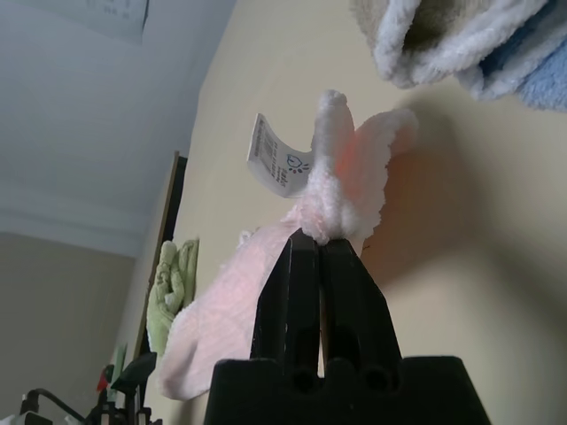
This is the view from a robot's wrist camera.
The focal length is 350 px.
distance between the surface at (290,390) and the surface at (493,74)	4.7 in.
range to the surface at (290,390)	2.4 in.
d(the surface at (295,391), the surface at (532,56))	4.7 in.
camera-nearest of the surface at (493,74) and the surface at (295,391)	The surface at (295,391).
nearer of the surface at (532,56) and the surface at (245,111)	The surface at (532,56).
